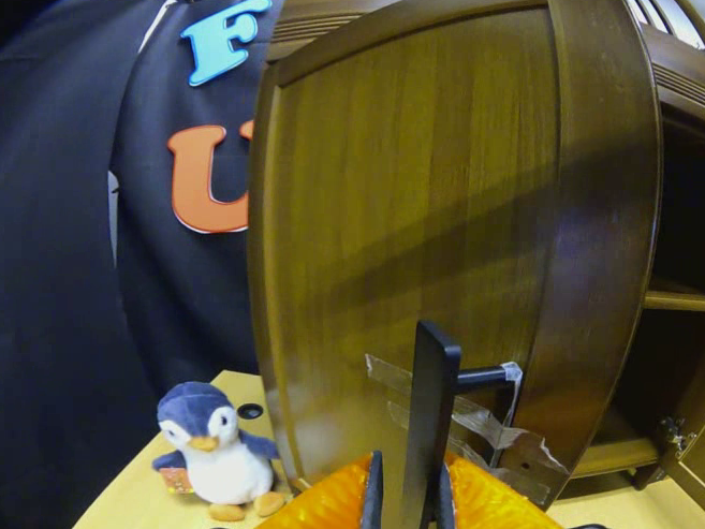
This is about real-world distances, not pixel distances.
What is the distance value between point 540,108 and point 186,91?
2.766 ft

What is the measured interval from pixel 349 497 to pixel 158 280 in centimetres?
79.6

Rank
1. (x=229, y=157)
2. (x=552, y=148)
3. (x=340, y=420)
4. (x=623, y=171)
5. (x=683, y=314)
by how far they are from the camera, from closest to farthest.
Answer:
(x=623, y=171)
(x=552, y=148)
(x=340, y=420)
(x=683, y=314)
(x=229, y=157)

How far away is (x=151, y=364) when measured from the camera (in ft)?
2.45

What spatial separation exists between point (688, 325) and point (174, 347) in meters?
1.03

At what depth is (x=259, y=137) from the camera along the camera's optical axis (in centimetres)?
25.4

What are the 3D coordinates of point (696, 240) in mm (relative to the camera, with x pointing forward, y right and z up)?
(272, 430, 55)

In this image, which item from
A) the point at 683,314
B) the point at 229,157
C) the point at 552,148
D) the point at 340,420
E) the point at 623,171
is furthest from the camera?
the point at 229,157

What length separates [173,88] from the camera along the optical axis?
65.5 cm

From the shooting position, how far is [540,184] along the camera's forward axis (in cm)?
11.0

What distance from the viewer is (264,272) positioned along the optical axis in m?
0.27

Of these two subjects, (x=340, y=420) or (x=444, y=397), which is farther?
(x=340, y=420)

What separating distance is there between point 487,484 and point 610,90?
165 millimetres

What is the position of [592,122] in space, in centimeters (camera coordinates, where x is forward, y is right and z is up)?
(8.9, 7.9, 6.1)

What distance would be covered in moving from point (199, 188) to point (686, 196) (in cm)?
88.0

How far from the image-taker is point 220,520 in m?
0.29

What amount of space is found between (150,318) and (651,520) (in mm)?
1103

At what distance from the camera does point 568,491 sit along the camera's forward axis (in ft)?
1.05

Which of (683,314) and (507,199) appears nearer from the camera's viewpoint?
(507,199)

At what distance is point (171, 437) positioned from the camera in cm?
30.1

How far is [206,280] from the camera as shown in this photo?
2.403 ft

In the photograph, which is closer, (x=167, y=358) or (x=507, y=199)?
(x=507, y=199)

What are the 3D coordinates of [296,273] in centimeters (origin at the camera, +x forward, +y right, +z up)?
(24.6, -4.0, -0.6)
